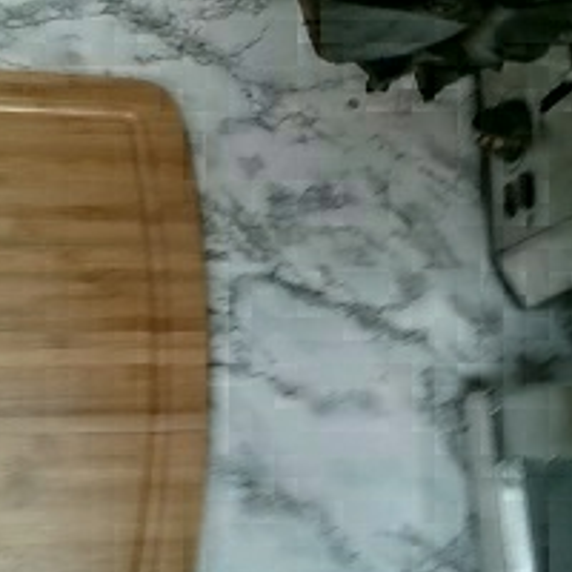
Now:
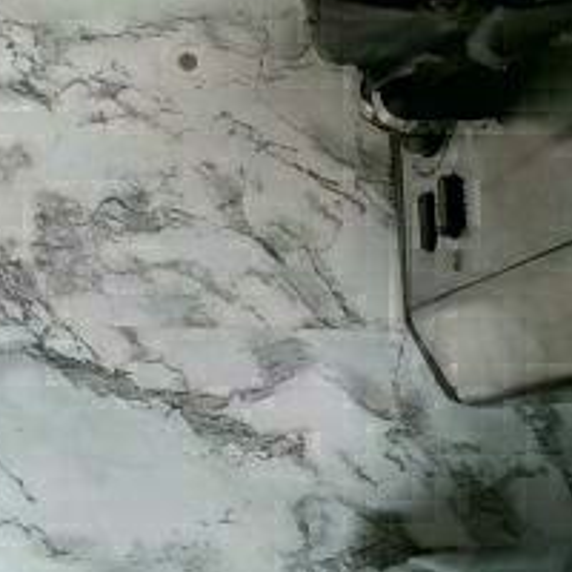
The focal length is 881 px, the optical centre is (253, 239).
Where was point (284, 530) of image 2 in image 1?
[417, 386]
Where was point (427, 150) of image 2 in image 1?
[510, 157]
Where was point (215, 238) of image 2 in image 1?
[373, 213]
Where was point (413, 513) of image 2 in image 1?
[491, 380]
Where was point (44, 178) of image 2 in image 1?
[272, 176]
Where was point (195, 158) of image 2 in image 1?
[359, 164]
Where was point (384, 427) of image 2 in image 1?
[475, 328]
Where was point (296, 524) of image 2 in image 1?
[423, 383]
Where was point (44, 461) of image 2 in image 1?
[280, 341]
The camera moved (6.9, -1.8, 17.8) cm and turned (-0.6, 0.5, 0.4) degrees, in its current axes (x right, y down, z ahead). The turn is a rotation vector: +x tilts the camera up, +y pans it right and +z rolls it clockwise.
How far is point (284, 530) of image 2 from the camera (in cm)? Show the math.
Same point in image 1: (417, 386)
Lens distortion: small
With the camera's turn undone = (417, 386) rotated by (0.6, -0.5, -0.4) degrees = (410, 375)
Parallax in y = 375 − 530 = -155 px
Pixels from centre = 375 − 239 = 136 px
Depth = (focal length × move down − pixels from centre × move ahead) / parallax = (881 × (-1.8) − 136 × 17.8) / (-155) = (-1585.8 − 2420.8) / (-155) = -4006.6 / (-155) = 25.8 cm
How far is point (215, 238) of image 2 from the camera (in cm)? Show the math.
Same point in image 1: (373, 213)
Lens distortion: small
With the camera's turn undone = (373, 213) rotated by (0.6, -0.5, -0.4) degrees = (365, 203)
Parallax in x = 365 − 215 = 150 px
Pixels from centre = 365 − 253 = 112 px
Depth = (focal length × move right − pixels from centre × move ahead) / parallax = (881 × 6.9 − 112 × 17.8) / 150 = (6078.9 − 1993.6) / 150 = 4085.3 / 150 = 27.2 cm
